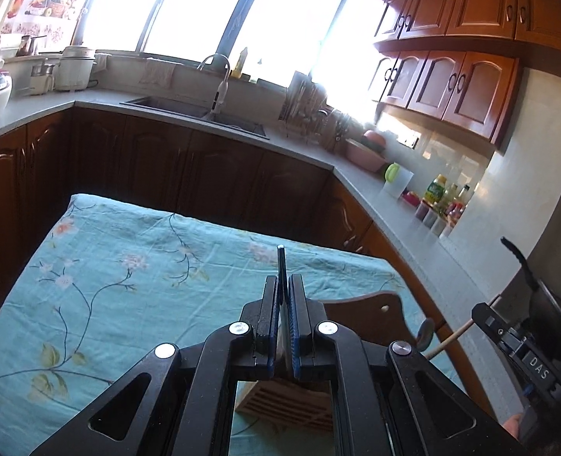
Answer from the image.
Out of the teal floral cloth at 117,277 and the dish rack at 308,110, the one further from the camera is the dish rack.
In this image, the depth of the dark wooden cutting board at 370,316 is roughly 183 mm.
Measured from the camera, the spot at 456,336 is 158 mm away.
Comparing the spot at 371,96 and the slotted wooden utensil holder at 285,402, the smaller distance from the camera belongs to the slotted wooden utensil holder at 285,402.
The distance from the camera to the spot at 338,315 comes out to 188 mm.
With the spot at 395,375 set to zero depth, the spot at 350,278 sits at 440 mm.
The camera is separated from the spot at 242,169 by 1119 mm.
